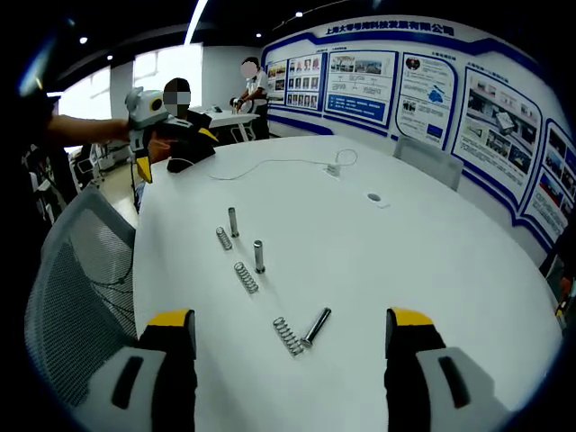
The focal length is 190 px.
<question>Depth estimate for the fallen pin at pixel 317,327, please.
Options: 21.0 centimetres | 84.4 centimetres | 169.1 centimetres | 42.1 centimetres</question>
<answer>21.0 centimetres</answer>
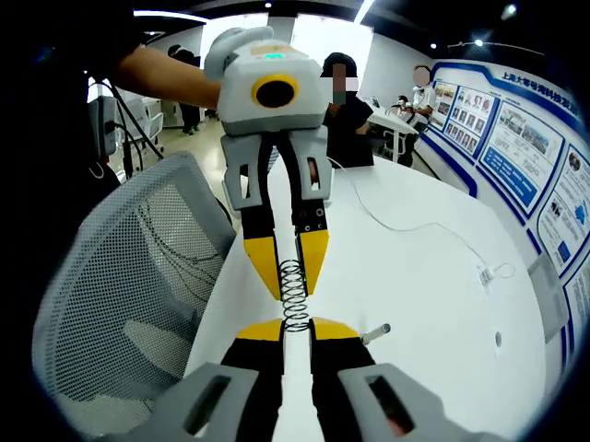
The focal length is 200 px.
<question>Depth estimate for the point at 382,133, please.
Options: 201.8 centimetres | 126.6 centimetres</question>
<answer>201.8 centimetres</answer>
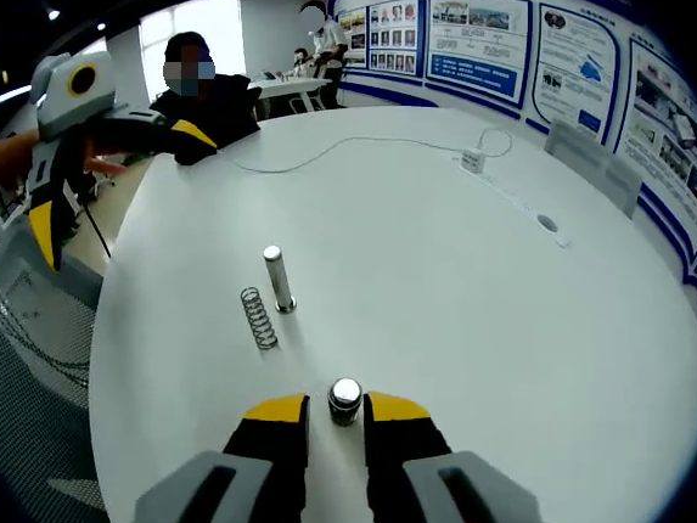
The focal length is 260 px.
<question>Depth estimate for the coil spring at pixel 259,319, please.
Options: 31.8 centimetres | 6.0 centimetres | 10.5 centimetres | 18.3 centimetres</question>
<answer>18.3 centimetres</answer>
